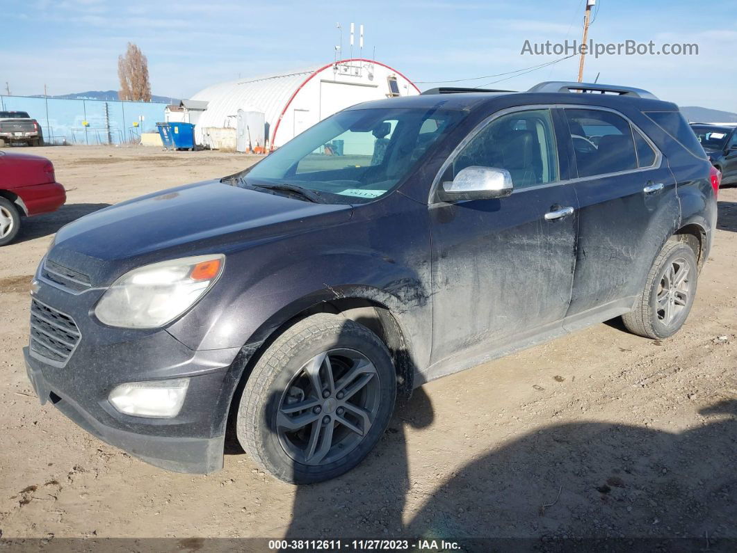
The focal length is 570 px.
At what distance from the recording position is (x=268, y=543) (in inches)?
96.3

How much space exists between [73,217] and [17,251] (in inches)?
96.9

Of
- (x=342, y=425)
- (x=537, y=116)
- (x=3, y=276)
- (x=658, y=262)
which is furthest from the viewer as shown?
(x=3, y=276)

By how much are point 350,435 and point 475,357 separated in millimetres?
904

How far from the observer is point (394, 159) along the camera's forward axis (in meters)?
3.27

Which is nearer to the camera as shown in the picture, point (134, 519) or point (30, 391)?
point (134, 519)

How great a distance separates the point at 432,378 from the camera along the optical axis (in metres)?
3.18

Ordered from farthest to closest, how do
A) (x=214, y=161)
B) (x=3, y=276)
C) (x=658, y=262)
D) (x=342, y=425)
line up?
(x=214, y=161) → (x=3, y=276) → (x=658, y=262) → (x=342, y=425)

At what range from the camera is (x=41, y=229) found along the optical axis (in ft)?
28.8

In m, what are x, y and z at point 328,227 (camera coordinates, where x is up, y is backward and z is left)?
(0.23, -2.72, 0.19)

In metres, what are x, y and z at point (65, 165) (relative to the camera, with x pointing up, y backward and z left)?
(3.88, -20.03, 10.66)

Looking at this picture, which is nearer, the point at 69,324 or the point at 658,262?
the point at 69,324

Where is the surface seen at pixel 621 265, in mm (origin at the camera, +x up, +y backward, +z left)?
(77, -3947, -1750)

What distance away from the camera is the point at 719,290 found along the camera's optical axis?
6149 millimetres

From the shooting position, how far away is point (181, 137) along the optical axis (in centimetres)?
3297

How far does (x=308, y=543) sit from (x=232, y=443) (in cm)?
84

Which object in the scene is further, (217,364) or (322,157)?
(322,157)

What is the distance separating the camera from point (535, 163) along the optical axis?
11.6ft

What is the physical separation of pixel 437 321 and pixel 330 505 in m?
1.06

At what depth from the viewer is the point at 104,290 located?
95.5 inches

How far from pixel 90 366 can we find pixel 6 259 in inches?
221

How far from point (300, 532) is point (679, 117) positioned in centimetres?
421

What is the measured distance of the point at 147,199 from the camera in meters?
3.56
